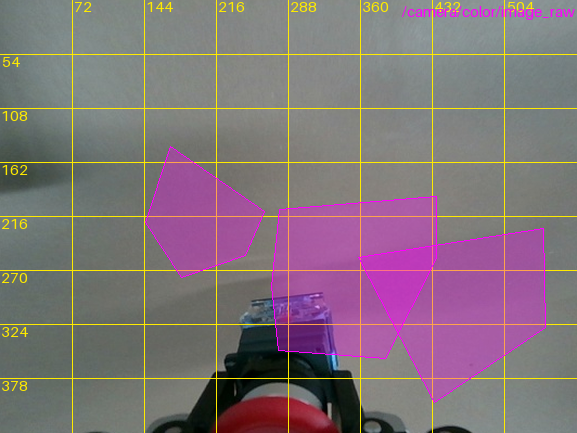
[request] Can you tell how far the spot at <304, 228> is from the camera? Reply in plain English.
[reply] It's 21.6 centimeters away.
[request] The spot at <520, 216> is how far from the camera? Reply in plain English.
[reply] 21.9 centimeters.
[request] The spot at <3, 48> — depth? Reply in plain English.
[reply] Roughly 18.7 centimeters from the viewpoint.
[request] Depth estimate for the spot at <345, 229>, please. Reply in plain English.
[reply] About 21.7 centimeters from the camera.
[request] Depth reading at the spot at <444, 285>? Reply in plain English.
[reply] Somewhere near 22.9 centimeters.
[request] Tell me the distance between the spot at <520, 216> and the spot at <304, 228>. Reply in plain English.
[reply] Roughly 11.6 centimeters.
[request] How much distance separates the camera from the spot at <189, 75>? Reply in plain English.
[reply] I'd estimate 19.3 centimeters.
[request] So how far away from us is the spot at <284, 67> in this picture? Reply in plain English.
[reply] The spot at <284, 67> sits about 19.3 centimeters away.
